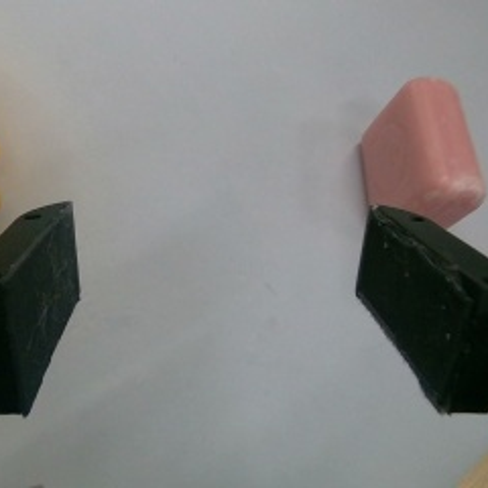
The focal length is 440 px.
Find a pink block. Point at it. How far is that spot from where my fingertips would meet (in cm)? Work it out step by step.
Where the fingertips would meet: pixel (210, 225), depth ≈ 10.8 cm
Pink block: pixel (419, 163), depth ≈ 20.2 cm
Ahead = object depth - fingertip depth = 20.2 - 10.8 = 9.4 cm
Right of the fingertips ≈ 10.0 cm
Down from the fingertips ≈ -3.2 cm
Total distance = sqrt(ahead^2 + right^2 + down^2) = sqrt(9.4^2 + 10.0^2 + (-3.2)^2) = 14.1 cm
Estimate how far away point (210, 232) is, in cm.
21.5
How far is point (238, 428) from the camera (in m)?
0.175
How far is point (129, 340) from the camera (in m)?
0.182
